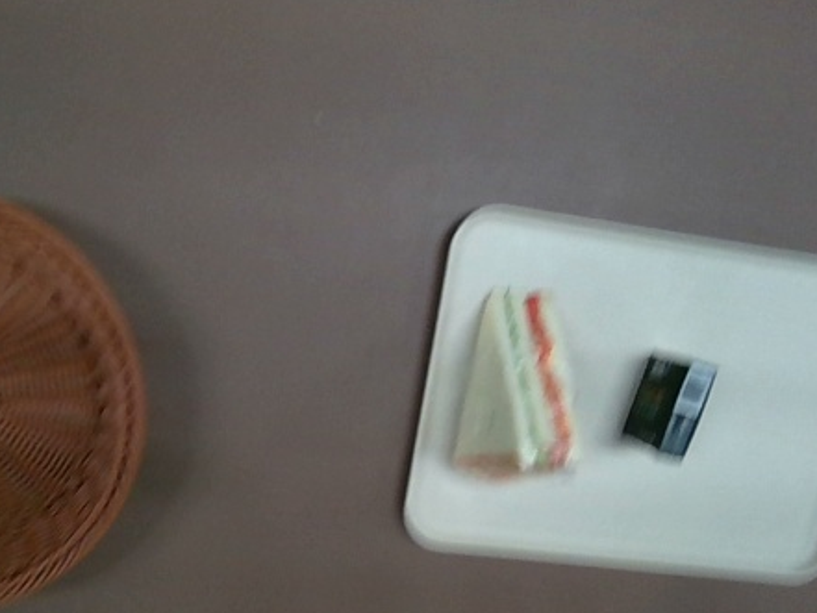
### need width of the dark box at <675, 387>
~5.3 centimeters.

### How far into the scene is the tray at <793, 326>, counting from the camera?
~57.7 centimeters.

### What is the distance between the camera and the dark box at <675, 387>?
~53.2 centimeters.

